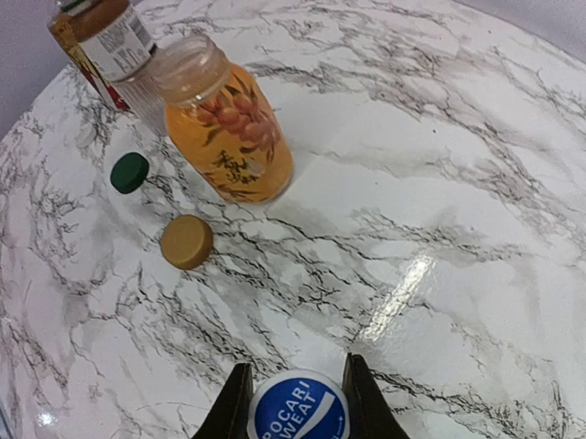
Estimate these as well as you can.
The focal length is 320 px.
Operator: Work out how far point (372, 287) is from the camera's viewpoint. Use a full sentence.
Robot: The camera is separated from point (372, 287) by 18.5 cm.
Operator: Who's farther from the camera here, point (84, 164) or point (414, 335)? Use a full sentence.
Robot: From the camera's viewpoint, the farther of point (84, 164) and point (414, 335) is point (84, 164).
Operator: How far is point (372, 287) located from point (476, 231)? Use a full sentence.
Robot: The segment joining point (372, 287) and point (476, 231) has a length of 8.0 cm.
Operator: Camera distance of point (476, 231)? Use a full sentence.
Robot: From the viewpoint of this photo, point (476, 231) is 18.2 cm away.
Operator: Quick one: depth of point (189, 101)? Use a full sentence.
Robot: Point (189, 101) sits 14.5 cm from the camera.
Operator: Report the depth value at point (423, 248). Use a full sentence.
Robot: Point (423, 248) has a depth from the camera of 18.7 cm.
